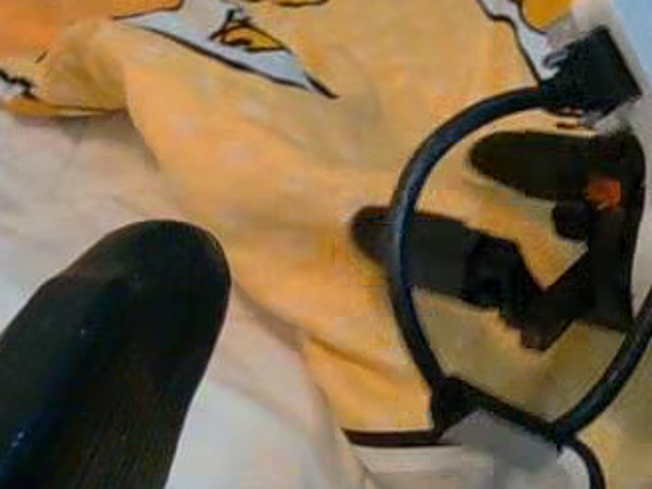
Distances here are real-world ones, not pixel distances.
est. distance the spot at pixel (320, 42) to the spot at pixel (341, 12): 4.1 centimeters
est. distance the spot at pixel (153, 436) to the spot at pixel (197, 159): 26.7 centimeters
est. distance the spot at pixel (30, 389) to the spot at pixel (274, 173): 27.2 centimeters
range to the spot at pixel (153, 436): 8.5 centimeters
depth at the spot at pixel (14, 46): 51.1 centimeters
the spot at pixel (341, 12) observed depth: 52.5 centimeters
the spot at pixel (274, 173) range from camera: 33.5 centimeters
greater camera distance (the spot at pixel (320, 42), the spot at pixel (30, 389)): the spot at pixel (320, 42)
